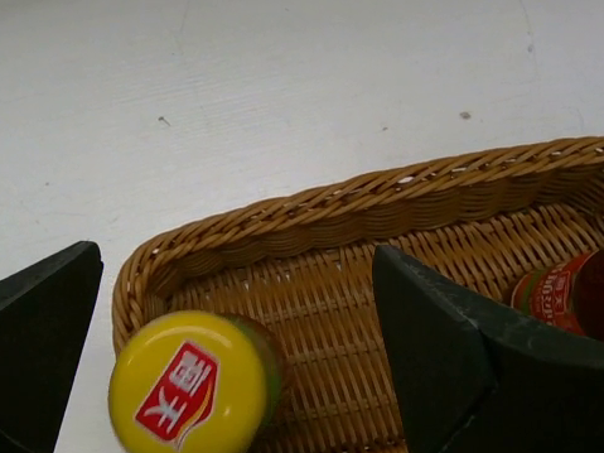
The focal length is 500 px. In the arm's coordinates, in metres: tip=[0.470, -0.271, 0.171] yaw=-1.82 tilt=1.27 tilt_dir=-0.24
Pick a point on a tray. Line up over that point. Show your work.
Tray: at (492, 216)
Spot straight below the gripper: (247, 325)
Error right in the picture ≈ 0.147 m
Error up in the picture ≈ 0.063 m
Picture right, in the arm's axes = (cos(yaw), sin(yaw)) = (cos(-1.82), sin(-1.82)) = (-0.247, -0.969)
Picture up, in the arm's axes = (-sin(yaw), cos(yaw)) = (0.969, -0.247)
Move = error right * picture right + error up * picture up = 0.147 * (-0.247, -0.969) + 0.063 * (0.969, -0.247) = (0.025, -0.158) m
New position = tip + move = (0.470, -0.271) + (0.025, -0.158) = (0.495, -0.429) m
Distance to move = sqrt(0.025^2 + (-0.158)^2) = 0.160 m
Already lined up (within 0.02 m)? 0.160 >= 0.02, so no
